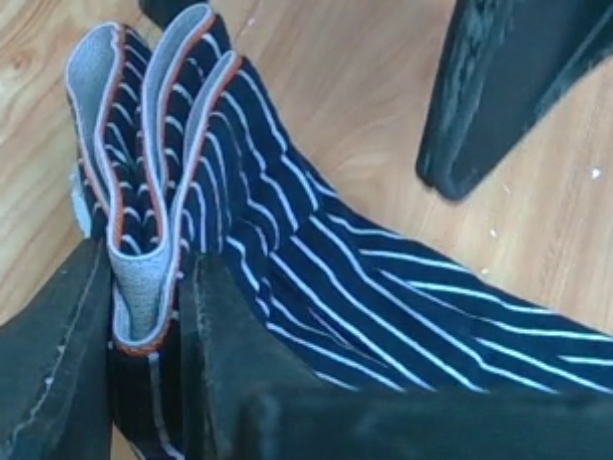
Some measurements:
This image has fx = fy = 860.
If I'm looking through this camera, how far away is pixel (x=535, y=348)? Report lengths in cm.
23 centimetres.
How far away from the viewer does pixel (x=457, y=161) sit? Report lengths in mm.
That's 135 millimetres.
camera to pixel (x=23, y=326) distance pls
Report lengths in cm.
Depth: 11 centimetres.
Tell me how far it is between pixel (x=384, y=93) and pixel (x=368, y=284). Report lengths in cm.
Looks like 6 centimetres.
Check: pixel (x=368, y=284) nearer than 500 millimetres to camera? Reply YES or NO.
YES
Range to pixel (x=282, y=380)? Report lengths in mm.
The camera is 89 millimetres from pixel (x=282, y=380).
